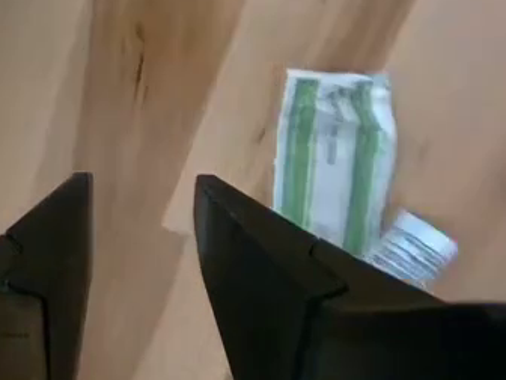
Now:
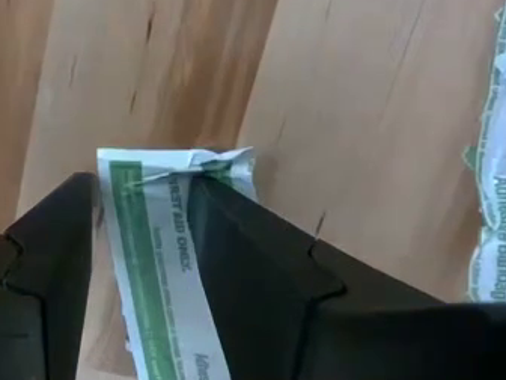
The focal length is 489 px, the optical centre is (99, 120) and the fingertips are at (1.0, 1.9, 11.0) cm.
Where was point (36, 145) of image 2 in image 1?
[225, 72]
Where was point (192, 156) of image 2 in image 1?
[350, 78]
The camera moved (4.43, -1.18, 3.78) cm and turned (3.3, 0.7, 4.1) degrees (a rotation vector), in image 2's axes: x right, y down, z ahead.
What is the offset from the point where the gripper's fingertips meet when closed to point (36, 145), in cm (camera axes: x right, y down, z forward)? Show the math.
Same point in image 1: (225, 72)
Lens distortion: small
Without the rotation = (225, 72) rotated by (-3.3, -0.7, -4.1) degrees = (215, 92)
Disparity in x = 215 − 36 = 179 px
Pixels from centre = 215 − 99 = 116 px
Depth = (focal length × move right − pixels from centre × move ahead) / disparity = (489 × 4.43 − 116 × 3.78) / 179 = (2166.27 − 438.48) / 179 = 1727.79 / 179 = 9.7 cm
Right of the camera = (x − centre x) × depth / focal length = (36 − 99) × 9.7 / 489 = -1.2 cm
Down from the camera = (y − centre y) × depth / focal length = (145 − 120) × 9.7 / 489 = 0.5 cm
Offset = (right, down, depth) − fingertips = (-1.2, 0.5, 9.7) − (1.0, 1.9, 11.0) = (-2.2, -1.4, -1.3) cm
Is that point where the fingertips would close? maybe
